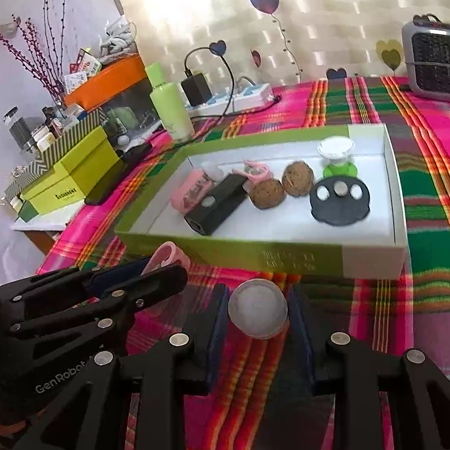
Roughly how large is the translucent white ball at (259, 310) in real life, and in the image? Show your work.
Actual size ≈ 3.0 cm
Opposite edges: (241, 283), (276, 335)
Apparent size = √((276 - 241)² + (335 - 283)²) = 63 px
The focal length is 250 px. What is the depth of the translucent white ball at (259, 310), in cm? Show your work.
Distance = focal length × actual size / apparent size = 250 × 3.0 / 63 = 11.9 cm
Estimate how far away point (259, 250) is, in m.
0.160
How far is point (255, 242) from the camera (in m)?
0.154
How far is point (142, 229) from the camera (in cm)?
25.1
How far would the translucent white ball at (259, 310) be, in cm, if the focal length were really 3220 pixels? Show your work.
Distance = focal length × actual size / apparent size = 3220 × 3.0 / 63 = 153.3 cm
